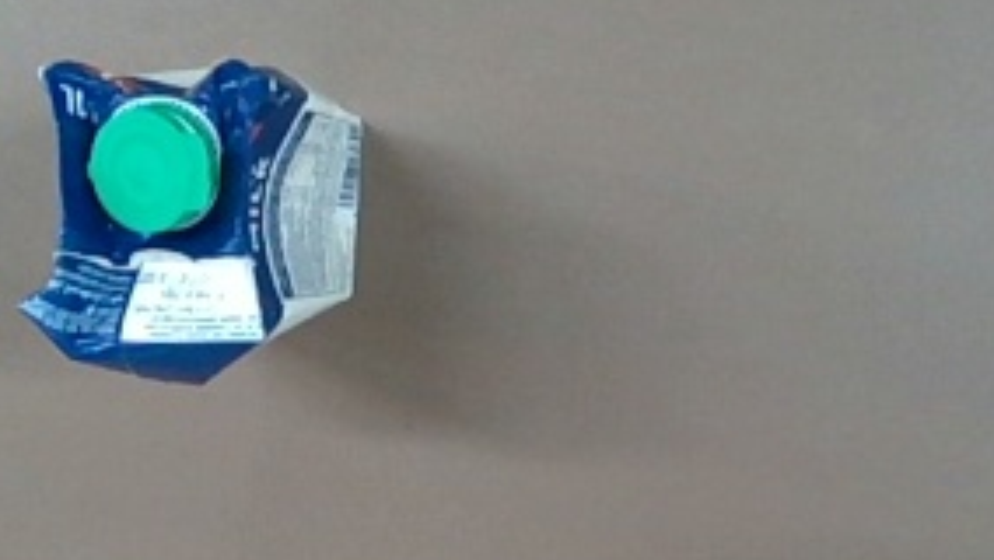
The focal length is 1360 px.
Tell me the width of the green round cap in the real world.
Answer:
around 1.3in
